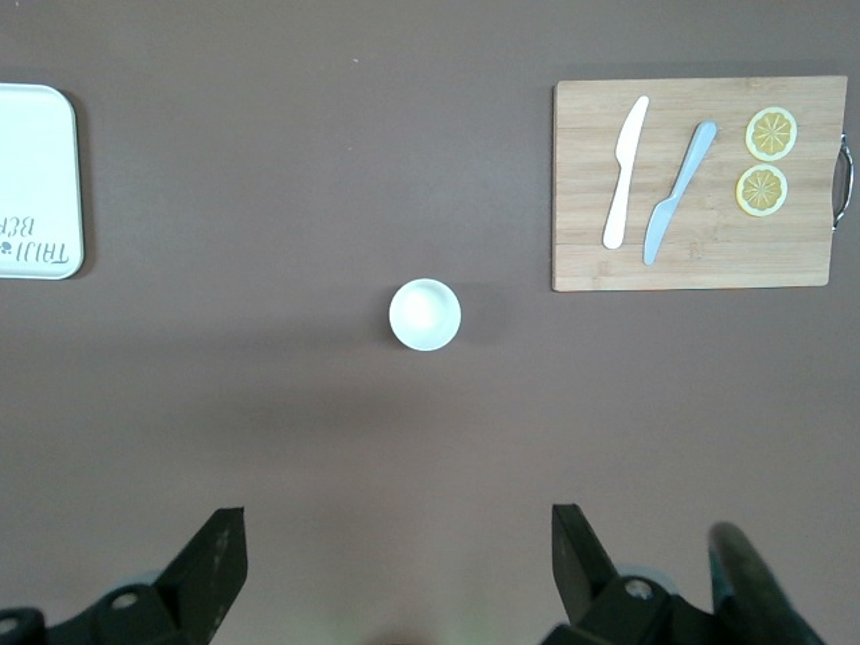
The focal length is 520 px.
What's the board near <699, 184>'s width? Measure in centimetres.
33.4
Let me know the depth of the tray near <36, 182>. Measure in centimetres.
60.4
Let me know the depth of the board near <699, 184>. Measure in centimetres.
60.8
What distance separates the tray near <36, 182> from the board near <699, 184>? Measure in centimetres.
77.8
